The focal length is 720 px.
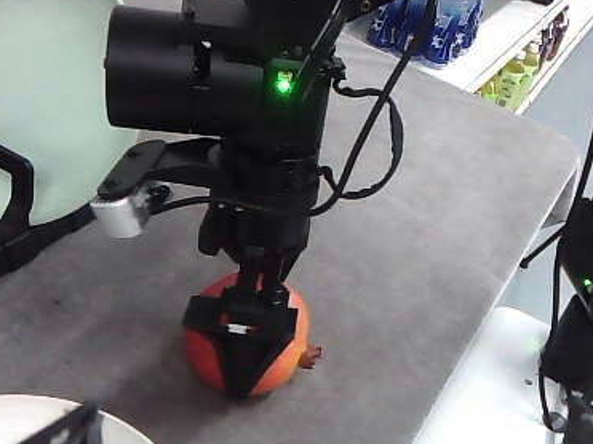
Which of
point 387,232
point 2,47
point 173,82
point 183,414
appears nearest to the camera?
point 173,82

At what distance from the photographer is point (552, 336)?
0.55m

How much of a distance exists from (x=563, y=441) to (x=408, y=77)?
2.877 ft

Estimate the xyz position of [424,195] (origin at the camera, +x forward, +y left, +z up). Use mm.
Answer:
(733, -130, 27)

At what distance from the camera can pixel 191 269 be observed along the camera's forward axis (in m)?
0.58

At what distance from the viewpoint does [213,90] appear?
0.35 metres

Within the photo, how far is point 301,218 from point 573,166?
0.57 m

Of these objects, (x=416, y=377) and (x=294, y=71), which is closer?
(x=294, y=71)

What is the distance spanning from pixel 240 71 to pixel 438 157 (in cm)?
49.0

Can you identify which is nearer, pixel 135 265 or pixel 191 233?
pixel 135 265

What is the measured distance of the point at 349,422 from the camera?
48.5 cm

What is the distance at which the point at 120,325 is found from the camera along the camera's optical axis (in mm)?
514

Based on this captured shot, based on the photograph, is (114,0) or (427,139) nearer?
(114,0)

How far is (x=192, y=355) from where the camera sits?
463 mm

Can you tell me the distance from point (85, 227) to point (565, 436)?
518mm

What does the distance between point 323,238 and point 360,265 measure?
4.4cm

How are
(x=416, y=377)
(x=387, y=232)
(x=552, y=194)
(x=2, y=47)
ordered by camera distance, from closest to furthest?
(x=416, y=377) → (x=2, y=47) → (x=387, y=232) → (x=552, y=194)

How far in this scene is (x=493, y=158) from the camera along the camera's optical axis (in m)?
0.83

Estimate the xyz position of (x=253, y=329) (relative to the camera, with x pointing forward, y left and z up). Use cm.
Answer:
(43.3, 2.6, -6.5)

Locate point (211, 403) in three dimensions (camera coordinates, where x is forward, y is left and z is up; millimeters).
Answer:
(476, 55, -119)

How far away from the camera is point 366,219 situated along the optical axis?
2.227 ft

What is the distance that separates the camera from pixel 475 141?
0.85 m

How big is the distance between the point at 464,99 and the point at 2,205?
0.61 meters
